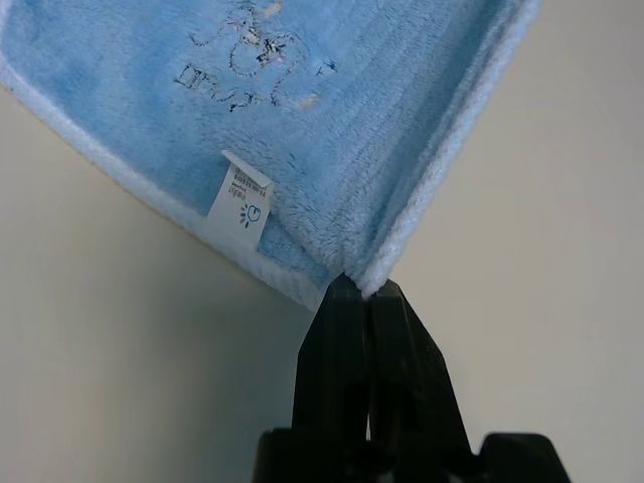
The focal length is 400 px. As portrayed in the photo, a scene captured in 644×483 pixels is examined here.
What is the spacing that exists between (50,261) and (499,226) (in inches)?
7.41

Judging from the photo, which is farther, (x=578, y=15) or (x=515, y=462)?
(x=578, y=15)

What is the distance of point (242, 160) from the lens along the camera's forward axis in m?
0.139

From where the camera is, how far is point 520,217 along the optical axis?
0.572 feet

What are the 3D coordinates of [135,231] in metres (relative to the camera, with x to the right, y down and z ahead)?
(-0.077, -0.006, 0.160)

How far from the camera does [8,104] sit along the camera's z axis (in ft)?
0.510

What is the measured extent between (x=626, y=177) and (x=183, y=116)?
19.6cm

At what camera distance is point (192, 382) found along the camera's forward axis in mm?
158

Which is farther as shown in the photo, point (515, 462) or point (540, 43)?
point (540, 43)

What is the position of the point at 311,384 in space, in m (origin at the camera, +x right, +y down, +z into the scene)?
(-0.002, 0.026, 0.075)

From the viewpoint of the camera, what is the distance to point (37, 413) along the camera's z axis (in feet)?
0.499

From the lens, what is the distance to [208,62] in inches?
6.00

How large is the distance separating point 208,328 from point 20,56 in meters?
0.130

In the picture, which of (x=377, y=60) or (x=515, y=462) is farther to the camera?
(x=377, y=60)

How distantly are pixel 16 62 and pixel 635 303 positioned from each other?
0.912ft

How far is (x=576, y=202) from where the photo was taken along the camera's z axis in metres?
0.177

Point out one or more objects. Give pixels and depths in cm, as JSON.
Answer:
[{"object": "small white tag", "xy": [244, 199], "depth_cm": 13.7}]

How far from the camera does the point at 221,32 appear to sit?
0.501 ft
